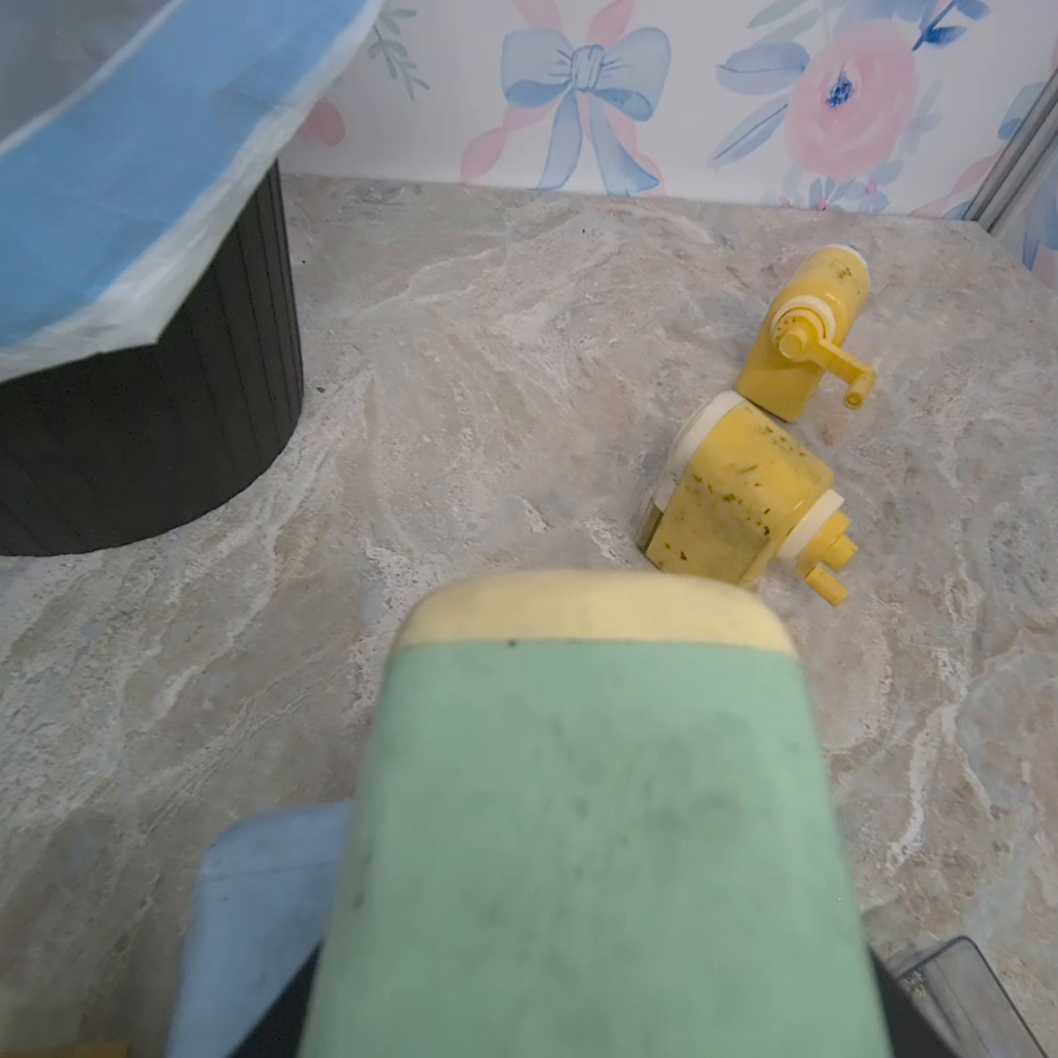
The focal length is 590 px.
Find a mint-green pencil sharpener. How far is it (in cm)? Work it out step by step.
Position in the image: (598, 825)
Endpoints: (355, 813), (834, 813)
Apparent size = 834 - 355 = 479 px
True size ≈ 5.2 cm
Depth = focal length * true size / apparent size = 590 * 5.2 / 479 = 6.4 cm
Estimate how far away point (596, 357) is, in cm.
39.6
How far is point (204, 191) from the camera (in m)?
0.15
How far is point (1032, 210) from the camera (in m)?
0.67
